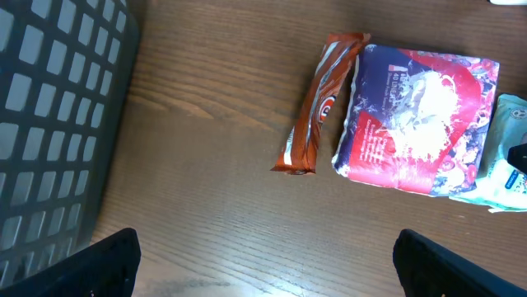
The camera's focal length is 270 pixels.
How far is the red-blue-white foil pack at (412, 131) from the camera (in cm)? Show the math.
Physical span: about 13.2 cm
Endpoints: (401, 189), (429, 52)
Span in pixels = sqrt((429 - 401)^2 + (189 - 52)^2) = 140 px
Distance = focal length * physical span / span in pixels = 270 * 13.2 / 140 = 25.5 cm
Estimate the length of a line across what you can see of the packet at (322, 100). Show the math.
Physical span: about 16.9 cm
Endpoints: (291, 173), (352, 34)
Span in pixels = sqrt((352 - 291)^2 + (173 - 34)^2) = 152 px
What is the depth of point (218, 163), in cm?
32.3
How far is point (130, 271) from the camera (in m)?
0.09
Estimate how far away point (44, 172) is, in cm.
23.2
